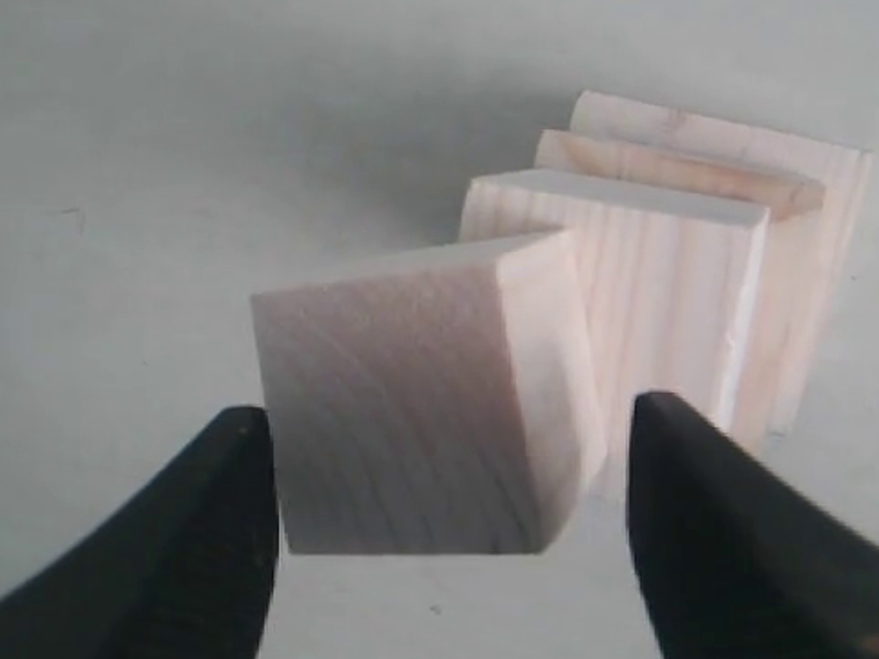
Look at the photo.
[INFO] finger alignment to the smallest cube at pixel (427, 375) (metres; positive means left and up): (0.002, 0.012)
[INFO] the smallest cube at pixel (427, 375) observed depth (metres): 0.119
